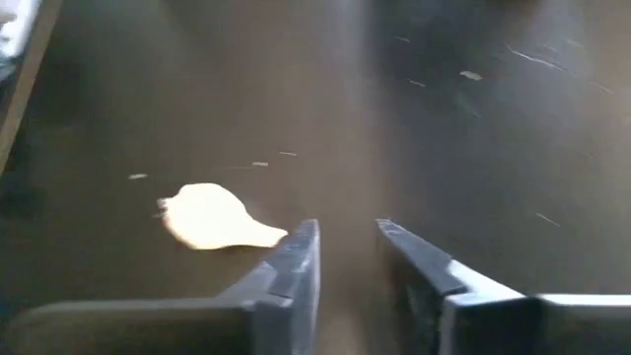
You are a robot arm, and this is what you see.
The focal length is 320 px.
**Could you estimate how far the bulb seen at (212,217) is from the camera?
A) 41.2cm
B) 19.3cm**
B) 19.3cm

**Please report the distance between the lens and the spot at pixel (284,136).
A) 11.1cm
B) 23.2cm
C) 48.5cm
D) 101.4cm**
B) 23.2cm

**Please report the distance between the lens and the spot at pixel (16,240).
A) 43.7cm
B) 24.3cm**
B) 24.3cm

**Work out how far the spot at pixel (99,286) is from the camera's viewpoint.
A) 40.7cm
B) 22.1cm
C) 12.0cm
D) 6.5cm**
B) 22.1cm

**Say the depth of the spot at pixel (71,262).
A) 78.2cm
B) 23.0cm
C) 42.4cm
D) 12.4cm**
B) 23.0cm

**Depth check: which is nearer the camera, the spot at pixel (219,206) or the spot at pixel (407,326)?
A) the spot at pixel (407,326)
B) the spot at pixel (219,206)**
A) the spot at pixel (407,326)

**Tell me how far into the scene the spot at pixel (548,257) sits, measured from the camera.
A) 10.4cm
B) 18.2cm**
B) 18.2cm

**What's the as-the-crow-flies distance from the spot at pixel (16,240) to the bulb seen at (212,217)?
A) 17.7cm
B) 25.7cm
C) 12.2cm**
A) 17.7cm

